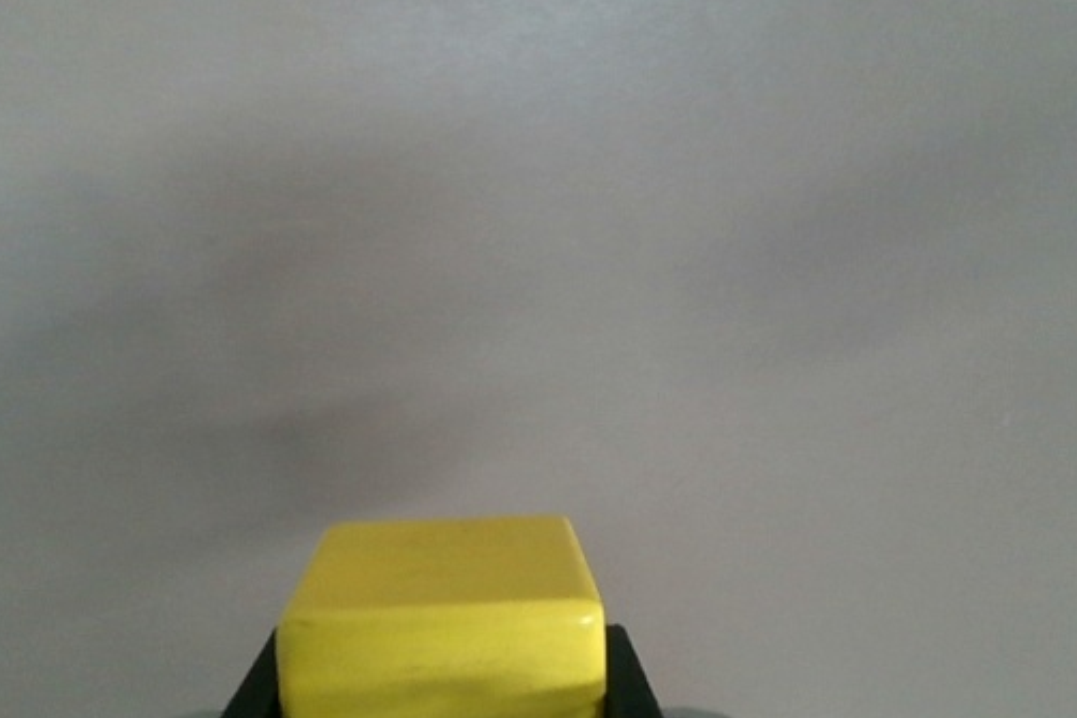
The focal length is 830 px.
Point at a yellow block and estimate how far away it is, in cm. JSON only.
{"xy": [442, 646], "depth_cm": 12.2}
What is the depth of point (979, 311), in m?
0.344
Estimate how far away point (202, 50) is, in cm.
28.3
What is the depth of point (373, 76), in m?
0.292
